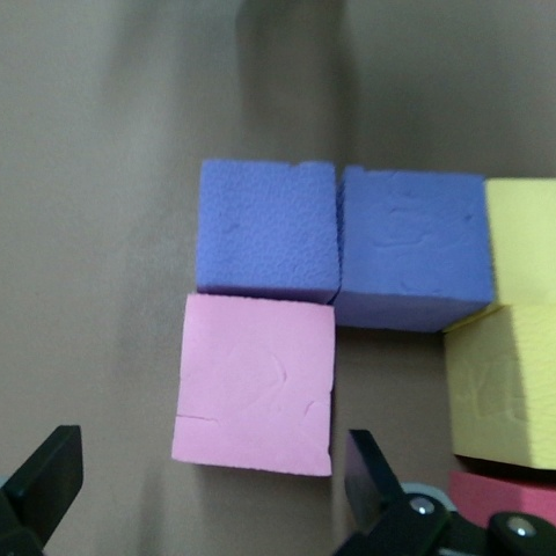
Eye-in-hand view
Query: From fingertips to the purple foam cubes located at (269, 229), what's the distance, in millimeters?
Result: 90
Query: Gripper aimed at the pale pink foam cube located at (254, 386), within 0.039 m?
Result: Yes.
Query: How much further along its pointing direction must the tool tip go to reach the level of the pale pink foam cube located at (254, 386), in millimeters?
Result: 7
